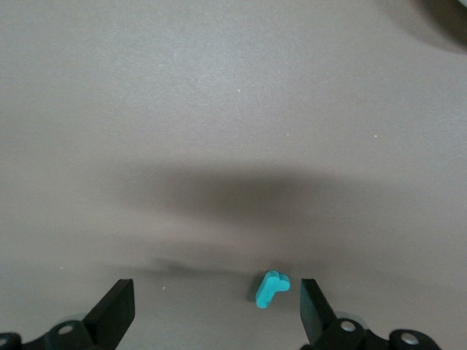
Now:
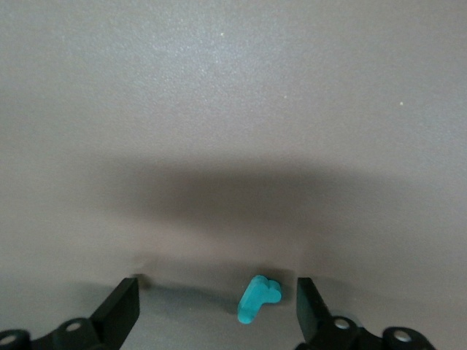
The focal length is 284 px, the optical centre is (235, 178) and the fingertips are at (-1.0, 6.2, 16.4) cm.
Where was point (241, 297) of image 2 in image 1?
[258, 288]
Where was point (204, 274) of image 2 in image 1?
[219, 264]
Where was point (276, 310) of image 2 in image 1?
[287, 297]
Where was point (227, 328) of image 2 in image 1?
[246, 311]
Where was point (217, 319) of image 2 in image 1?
[239, 305]
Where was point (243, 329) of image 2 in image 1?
[260, 312]
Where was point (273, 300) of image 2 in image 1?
[284, 289]
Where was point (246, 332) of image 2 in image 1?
[264, 315]
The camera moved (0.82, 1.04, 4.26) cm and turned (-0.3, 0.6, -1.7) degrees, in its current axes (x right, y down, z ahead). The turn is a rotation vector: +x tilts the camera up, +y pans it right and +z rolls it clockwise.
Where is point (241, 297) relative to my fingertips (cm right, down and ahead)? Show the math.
Same point in image 1: (258, 288)
Lens distortion: small
Corrected for the turn = (258, 288) rotated by (0.3, -0.6, 1.7) degrees = (252, 287)
Parallax in x = 252 - 241 = 11 px
Pixels from centre = 252 - 235 = 17 px
Depth = (focal length * move right - pixels from centre * move ahead) / parallax = (284 * 0.82 - 17 * 4.26) / 11 = (232.88 - 72.42) / 11 = 160.46 / 11 = 14.6 cm
Right of the camera = (x - centre x) * depth / focal length = (241 - 235) * 14.6 / 284 = 0.3 cm
Down from the camera = (y - centre y) * depth / focal length = (297 - 178) * 14.6 / 284 = 6.1 cm
From the fingertips = (right, down, depth) - fingertips = (0.3, 6.1, 14.6) - (-1.0, 6.2, 16.4) = (1.3, -0.1, -1.8) cm
Between the fingers? yes
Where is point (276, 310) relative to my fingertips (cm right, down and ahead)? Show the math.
Same point in image 1: (287, 297)
Lens distortion: small
Corrected for the turn = (287, 297) rotated by (0.3, -0.6, 1.7) degrees = (280, 296)
Parallax in y = 296 - 310 = -14 px
Pixels from centre = 296 - 178 = 118 px
Depth = (focal length * move down - pixels from centre * move ahead) / parallax = (284 * 1.04 - 118 * 4.26) / (-14) = (295.36 - 502.68) / (-14) = -207.32 / (-14) = 14.8 cm
Right of the camera = (x - centre x) * depth / focal length = (276 - 235) * 14.8 / 284 = 2.1 cm
Down from the camera = (y - centre y) * depth / focal length = (310 - 178) * 14.8 / 284 = 6.9 cm
From the fingertips = (right, down, depth) - fingertips = (2.1, 6.9, 14.8) - (-1.0, 6.2, 16.4) = (3.1, 0.7, -1.6) cm
Between the fingers? maybe
